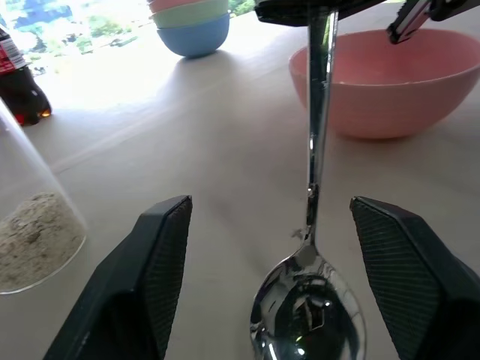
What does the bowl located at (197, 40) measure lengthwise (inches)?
~4.1 inches

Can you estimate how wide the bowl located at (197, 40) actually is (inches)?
~2.0 inches

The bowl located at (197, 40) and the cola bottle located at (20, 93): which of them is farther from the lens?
the bowl

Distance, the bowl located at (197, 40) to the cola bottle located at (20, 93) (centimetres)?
~26.6 centimetres

